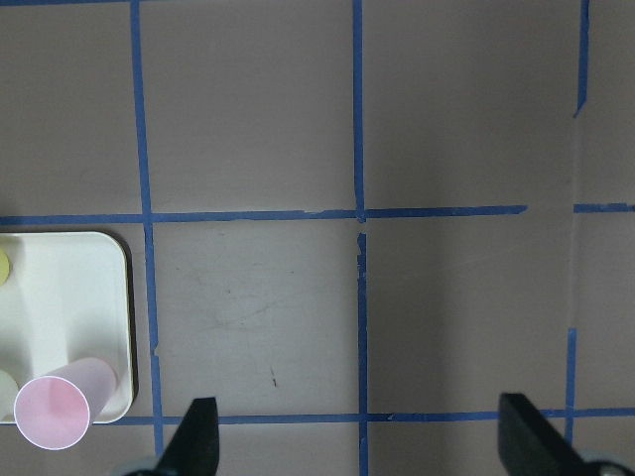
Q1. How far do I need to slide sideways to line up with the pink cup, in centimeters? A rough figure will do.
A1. Something like 28 cm left.

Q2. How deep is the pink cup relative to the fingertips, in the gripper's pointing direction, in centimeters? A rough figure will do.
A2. 29 cm in the pointing direction.

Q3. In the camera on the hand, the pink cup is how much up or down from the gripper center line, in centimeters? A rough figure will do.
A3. A correction of 15 cm down.

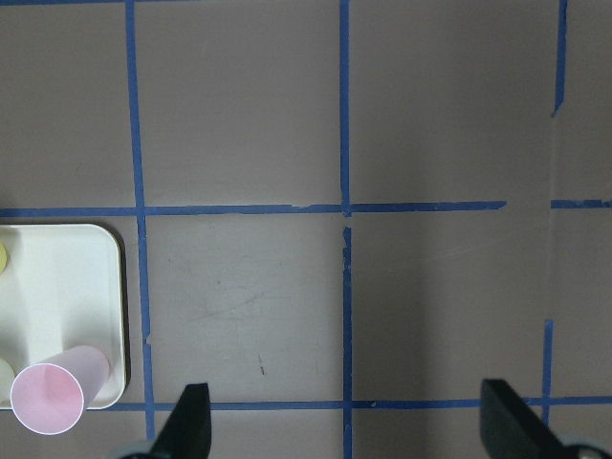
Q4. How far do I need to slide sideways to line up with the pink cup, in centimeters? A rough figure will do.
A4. Something like 29 cm left.

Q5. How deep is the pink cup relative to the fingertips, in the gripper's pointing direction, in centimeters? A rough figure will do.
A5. 29 cm in the pointing direction.

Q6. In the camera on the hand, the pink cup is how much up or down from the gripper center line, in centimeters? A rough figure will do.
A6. A correction of 15 cm down.

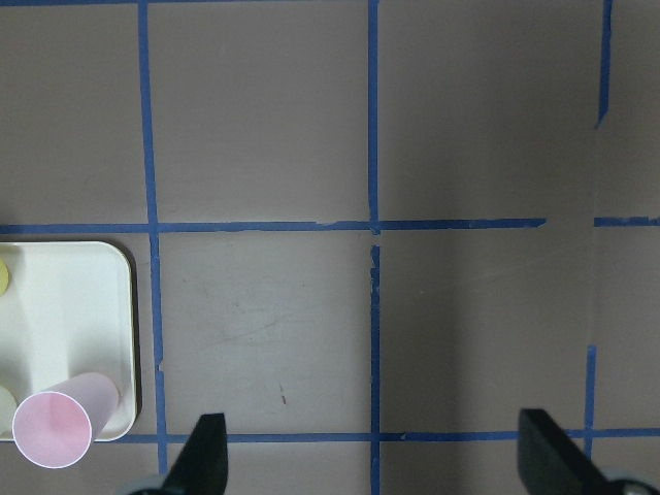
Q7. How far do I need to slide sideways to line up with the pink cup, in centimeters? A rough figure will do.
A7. Something like 29 cm left.

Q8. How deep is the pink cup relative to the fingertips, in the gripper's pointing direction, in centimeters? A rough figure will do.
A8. 30 cm in the pointing direction.

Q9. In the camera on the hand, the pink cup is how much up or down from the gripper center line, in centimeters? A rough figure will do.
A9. A correction of 15 cm down.

